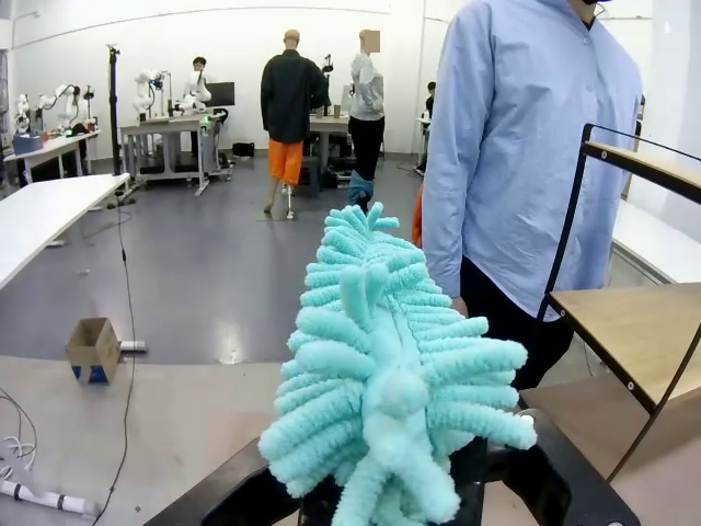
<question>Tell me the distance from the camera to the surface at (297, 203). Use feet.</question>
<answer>12.8 feet</answer>
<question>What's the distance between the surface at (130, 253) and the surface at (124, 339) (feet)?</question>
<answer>3.8 feet</answer>
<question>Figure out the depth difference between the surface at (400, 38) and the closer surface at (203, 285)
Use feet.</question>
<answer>9.1 feet</answer>
